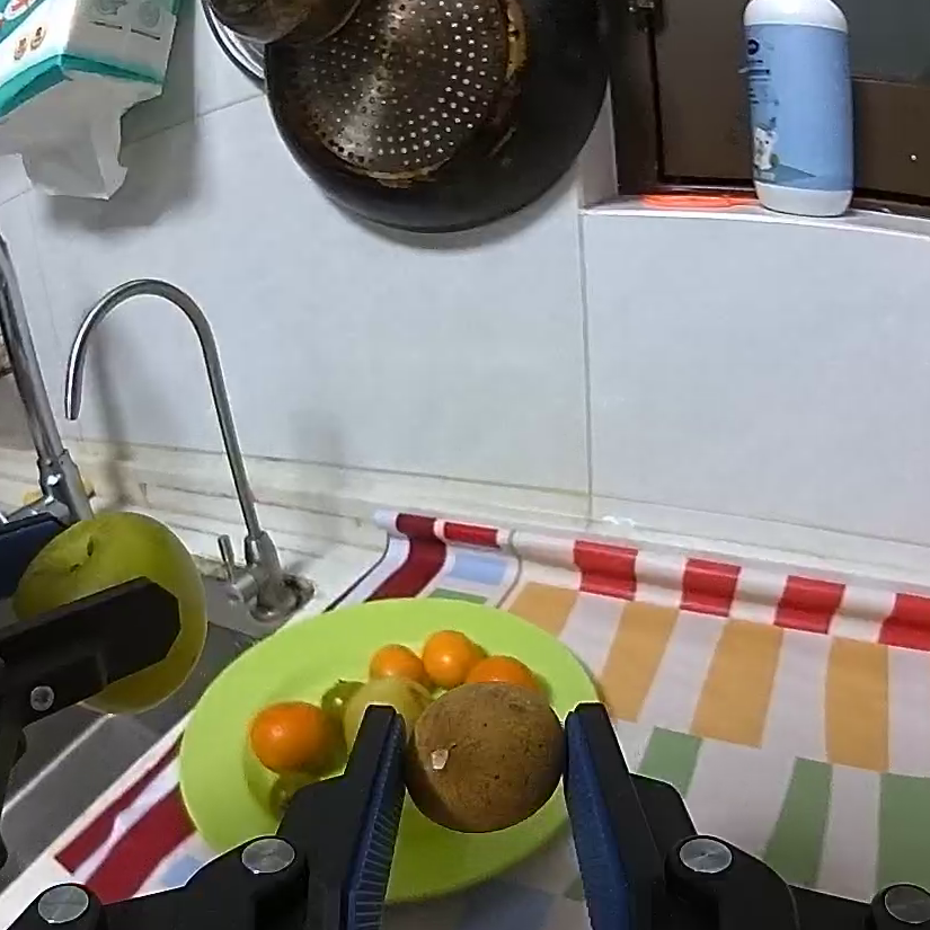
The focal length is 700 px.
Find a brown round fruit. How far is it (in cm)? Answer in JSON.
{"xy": [488, 751], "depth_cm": 11.3}
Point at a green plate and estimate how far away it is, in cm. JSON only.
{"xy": [307, 655], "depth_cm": 40.8}
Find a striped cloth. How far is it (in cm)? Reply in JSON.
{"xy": [846, 761], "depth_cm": 31.2}
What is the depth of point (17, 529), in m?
0.15
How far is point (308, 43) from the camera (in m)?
0.32
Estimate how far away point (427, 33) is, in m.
0.30
